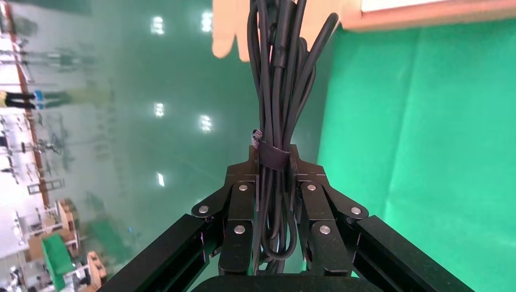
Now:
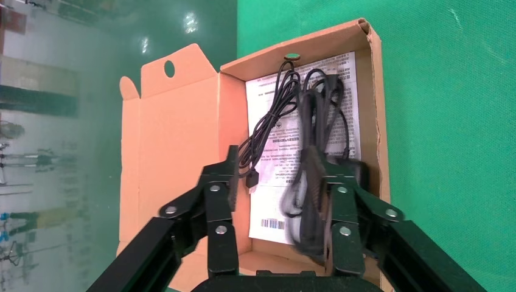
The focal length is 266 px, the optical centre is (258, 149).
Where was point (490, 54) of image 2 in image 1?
out of view
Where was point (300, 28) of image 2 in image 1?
out of view
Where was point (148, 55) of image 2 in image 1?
out of view
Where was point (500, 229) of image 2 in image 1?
out of view
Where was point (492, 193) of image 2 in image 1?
out of view
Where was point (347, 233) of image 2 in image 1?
on the gripper
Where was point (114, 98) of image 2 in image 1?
out of view
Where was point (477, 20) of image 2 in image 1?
out of view
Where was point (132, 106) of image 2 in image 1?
out of view
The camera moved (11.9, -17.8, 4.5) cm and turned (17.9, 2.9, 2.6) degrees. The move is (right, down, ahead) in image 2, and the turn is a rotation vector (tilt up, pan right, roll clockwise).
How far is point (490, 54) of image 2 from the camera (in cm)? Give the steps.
Match in image 1: out of view, so can't triangulate
Depth ≈ 20.0 cm
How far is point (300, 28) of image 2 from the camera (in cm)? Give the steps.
Match in image 1: out of view, so can't triangulate
Depth ≈ 29.7 cm
